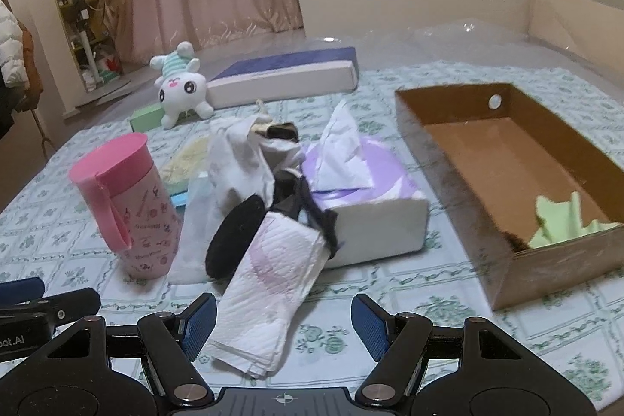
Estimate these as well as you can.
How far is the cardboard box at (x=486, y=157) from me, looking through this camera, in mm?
Looks like 357 mm.
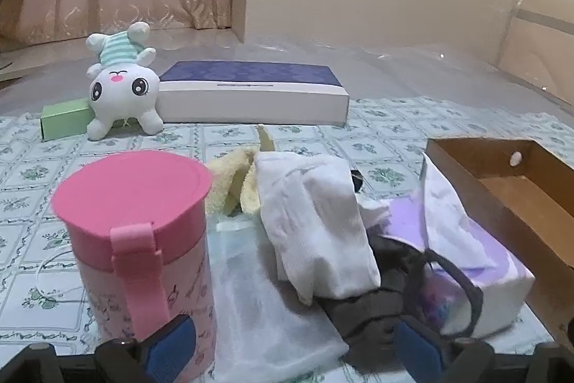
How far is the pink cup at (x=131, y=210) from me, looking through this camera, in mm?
Looks like 180 mm.
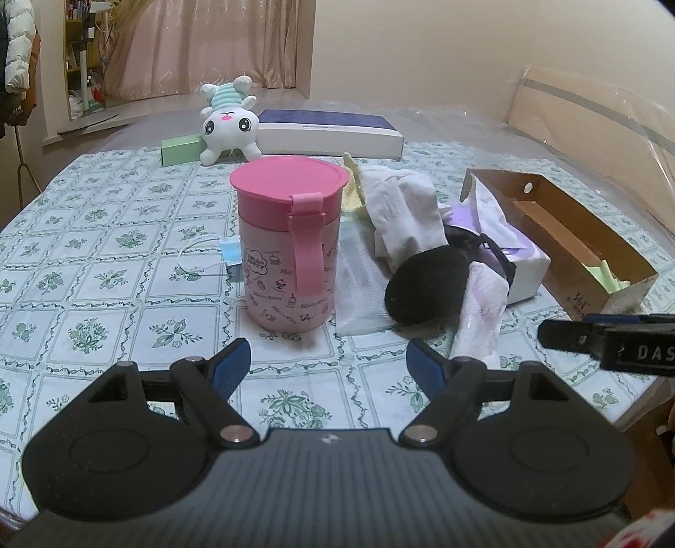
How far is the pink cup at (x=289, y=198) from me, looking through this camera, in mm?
Looks like 199 mm.
